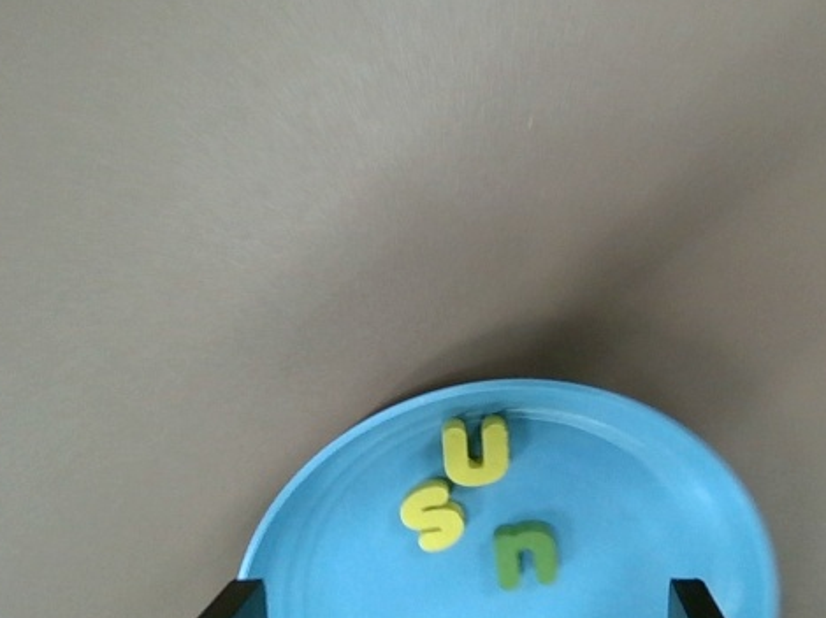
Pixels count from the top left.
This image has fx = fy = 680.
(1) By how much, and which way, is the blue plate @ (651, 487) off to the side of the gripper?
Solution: Right 62 mm
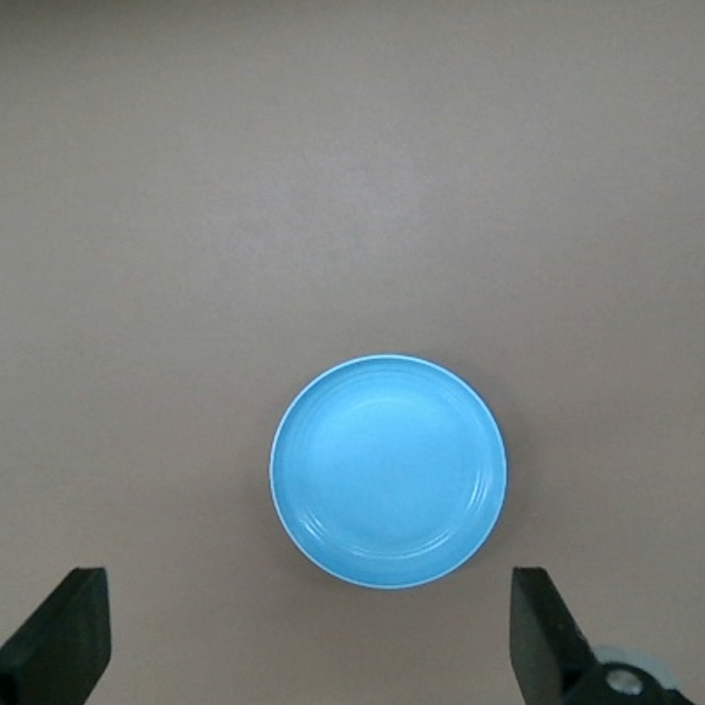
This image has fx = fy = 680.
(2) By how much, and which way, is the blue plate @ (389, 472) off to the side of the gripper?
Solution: Right 39 mm
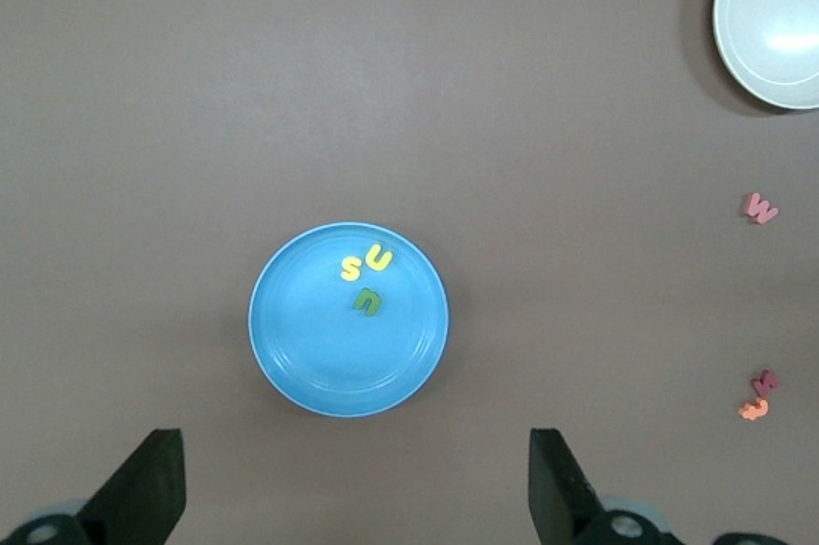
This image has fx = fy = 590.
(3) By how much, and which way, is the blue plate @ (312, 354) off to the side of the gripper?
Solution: Left 77 mm
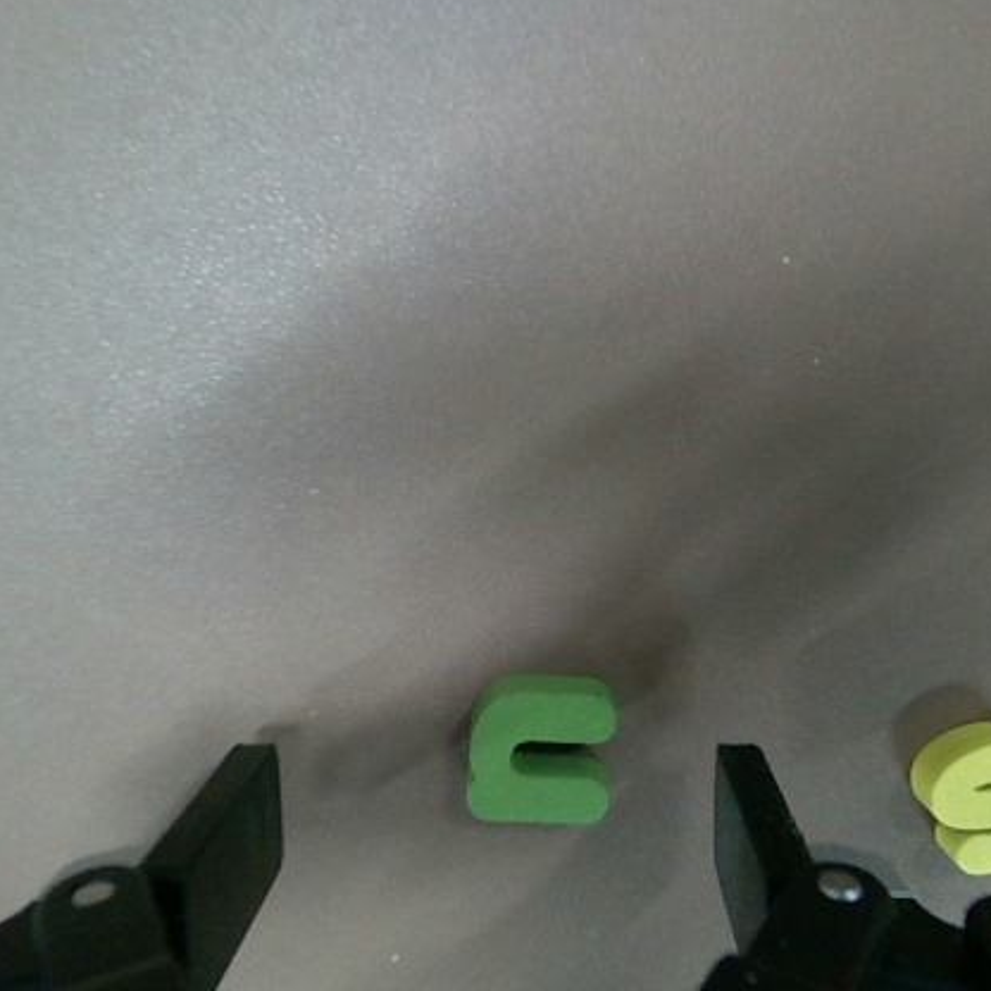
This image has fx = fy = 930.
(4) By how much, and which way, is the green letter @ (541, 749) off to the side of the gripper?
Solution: Right 8 mm
